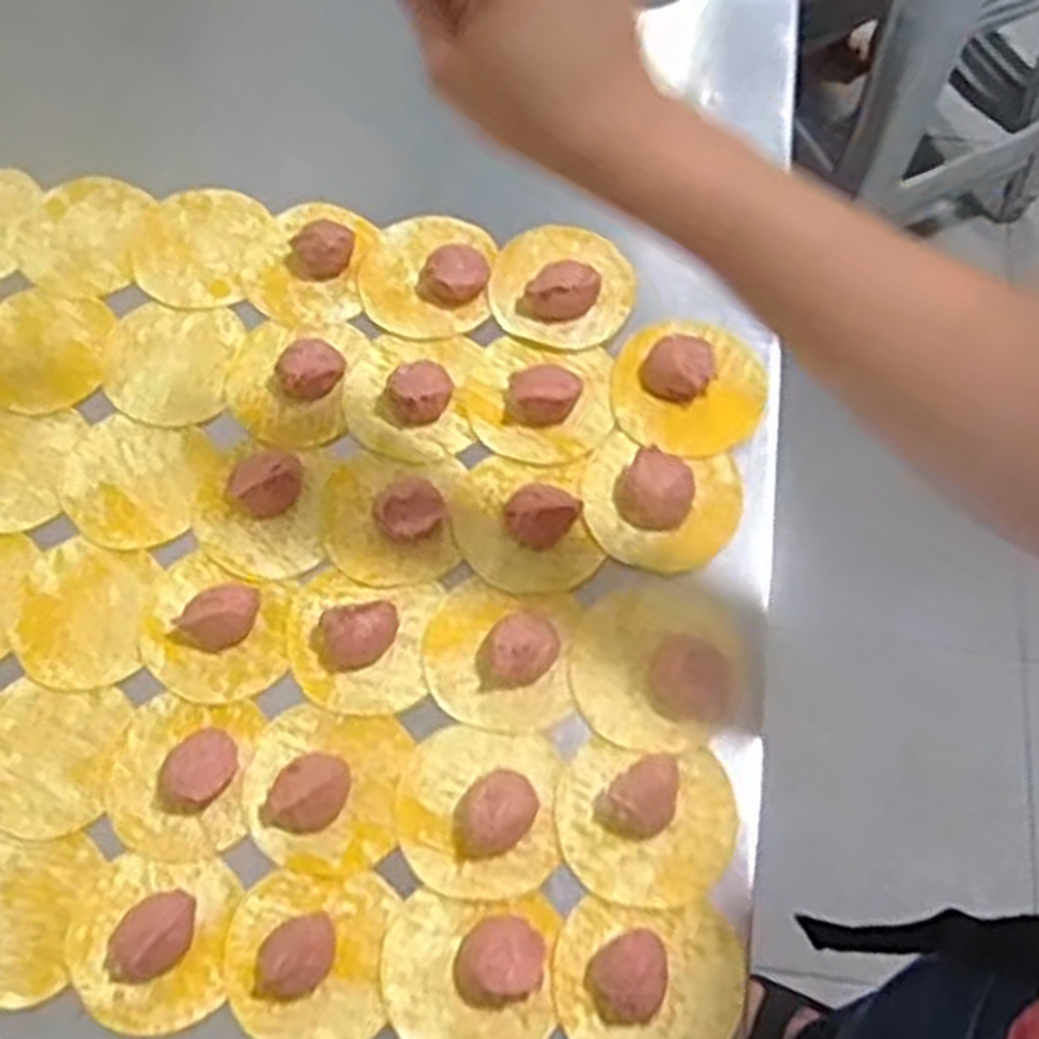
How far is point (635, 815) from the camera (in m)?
0.510
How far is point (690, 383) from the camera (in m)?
0.605
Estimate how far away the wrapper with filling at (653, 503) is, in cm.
58.7
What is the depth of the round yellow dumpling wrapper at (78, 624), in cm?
58.2
